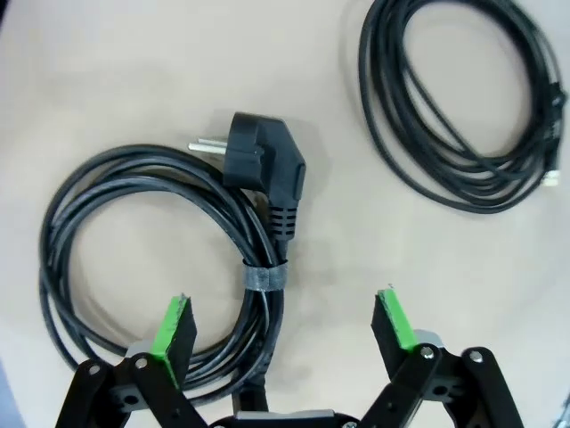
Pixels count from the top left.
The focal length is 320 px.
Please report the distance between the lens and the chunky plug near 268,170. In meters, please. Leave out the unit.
0.144
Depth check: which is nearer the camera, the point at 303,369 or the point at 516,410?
point at 516,410
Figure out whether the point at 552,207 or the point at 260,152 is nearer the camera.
point at 260,152
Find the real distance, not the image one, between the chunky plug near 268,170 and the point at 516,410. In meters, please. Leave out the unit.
0.133
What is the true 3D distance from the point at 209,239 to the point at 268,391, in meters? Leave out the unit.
0.108
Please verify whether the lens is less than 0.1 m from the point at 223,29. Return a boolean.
False
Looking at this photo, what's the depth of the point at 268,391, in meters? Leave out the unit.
0.192
